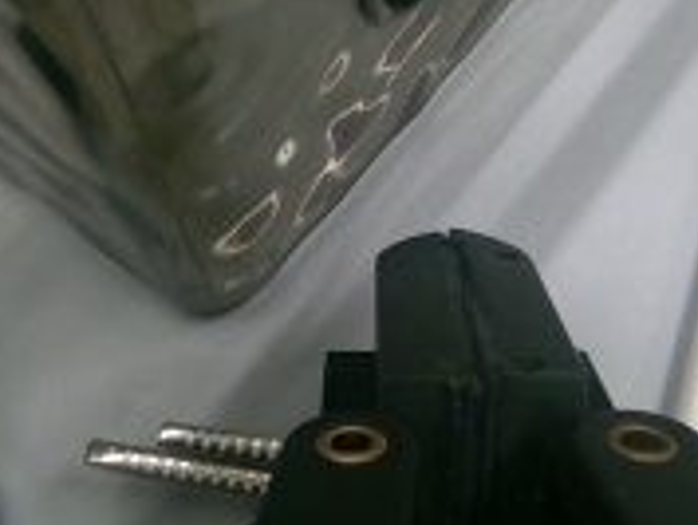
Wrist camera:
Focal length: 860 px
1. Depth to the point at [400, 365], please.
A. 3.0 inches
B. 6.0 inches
A.
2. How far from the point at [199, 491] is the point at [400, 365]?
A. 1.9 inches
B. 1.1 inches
A.
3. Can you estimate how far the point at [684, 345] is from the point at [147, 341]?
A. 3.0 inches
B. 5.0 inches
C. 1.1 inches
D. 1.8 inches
A.
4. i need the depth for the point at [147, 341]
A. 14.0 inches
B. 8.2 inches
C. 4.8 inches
C.
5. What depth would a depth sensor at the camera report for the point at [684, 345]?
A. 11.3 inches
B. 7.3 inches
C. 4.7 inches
C.
